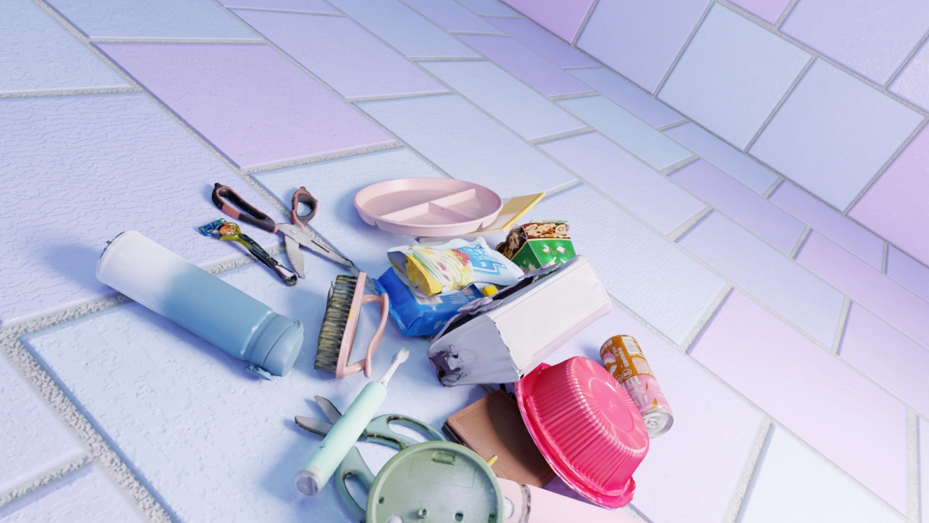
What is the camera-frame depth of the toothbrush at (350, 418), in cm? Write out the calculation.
Opposite edges: (407, 348), (301, 493)
Real size across the view ≈ 18.1 cm
Size in the image = √((407 − 301)² + (493 − 348)²) = 180 px
Focal length ≈ 670 px
Distance = focal length × real size / size in the image = 670 × 18.1 / 180 = 67.4 cm
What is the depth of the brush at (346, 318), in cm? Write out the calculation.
Opposite edges: (364, 272), (340, 379)
Real size across the view ≈ 12.5 cm
Size in the image = √((364 − 340)² + (379 − 272)²) = 110 px
Distance = focal length × real size / size in the image = 670 × 12.5 / 110 = 76.1 cm
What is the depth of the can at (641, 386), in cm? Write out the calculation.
Opposite edges: (612, 336), (661, 435)
Real size across the view ≈ 15.1 cm
Size in the image = √((661 − 612)² + (435 − 336)²) = 110 px
Distance = focal length × real size / size in the image = 670 × 15.1 / 110 = 92.0 cm
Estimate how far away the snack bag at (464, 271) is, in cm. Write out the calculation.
Opposite edges: (396, 274), (510, 260)
Real size across the view ≈ 15.2 cm
Size in the image = √((510 − 396)² + (274 − 260)²) = 115 px
Distance = focal length × real size / size in the image = 670 × 15.2 / 115 = 88.6 cm
